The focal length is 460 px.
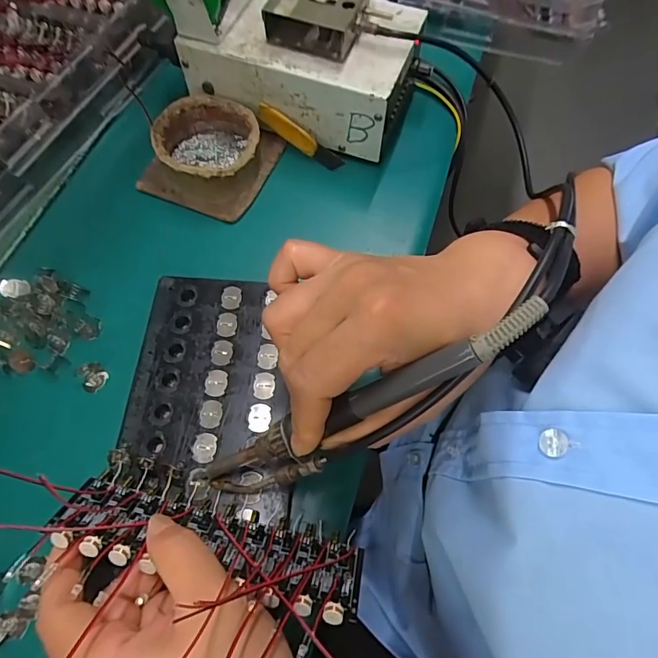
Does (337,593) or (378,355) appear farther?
(337,593)

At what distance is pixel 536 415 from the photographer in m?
0.20

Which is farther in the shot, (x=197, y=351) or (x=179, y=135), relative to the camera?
(x=179, y=135)

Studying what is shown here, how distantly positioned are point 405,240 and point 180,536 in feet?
0.86

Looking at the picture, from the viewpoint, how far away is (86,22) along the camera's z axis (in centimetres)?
40.2

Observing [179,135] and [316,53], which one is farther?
[179,135]

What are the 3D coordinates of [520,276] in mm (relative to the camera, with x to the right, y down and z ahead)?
(93, -25, 221)

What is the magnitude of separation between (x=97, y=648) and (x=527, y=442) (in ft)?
0.66

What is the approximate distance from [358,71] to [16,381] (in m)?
0.33

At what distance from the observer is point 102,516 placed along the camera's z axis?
0.25 m

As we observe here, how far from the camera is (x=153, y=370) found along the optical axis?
0.992ft

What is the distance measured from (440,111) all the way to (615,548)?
384 mm

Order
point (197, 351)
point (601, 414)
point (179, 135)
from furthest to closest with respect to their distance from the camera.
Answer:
point (179, 135), point (197, 351), point (601, 414)

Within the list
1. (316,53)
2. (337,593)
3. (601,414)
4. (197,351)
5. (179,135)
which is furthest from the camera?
(179,135)

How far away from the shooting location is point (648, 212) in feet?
0.89

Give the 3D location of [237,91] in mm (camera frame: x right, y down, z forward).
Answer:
(-77, -198, 383)

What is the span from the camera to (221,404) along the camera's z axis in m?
0.29

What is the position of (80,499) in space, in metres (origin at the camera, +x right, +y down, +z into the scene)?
(-0.137, 0.094, 0.253)

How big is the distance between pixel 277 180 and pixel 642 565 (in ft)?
1.14

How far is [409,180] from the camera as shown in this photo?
1.293 ft

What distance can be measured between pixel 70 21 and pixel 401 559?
53.9 centimetres

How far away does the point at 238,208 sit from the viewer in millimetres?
372

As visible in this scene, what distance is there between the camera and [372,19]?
35.2 centimetres
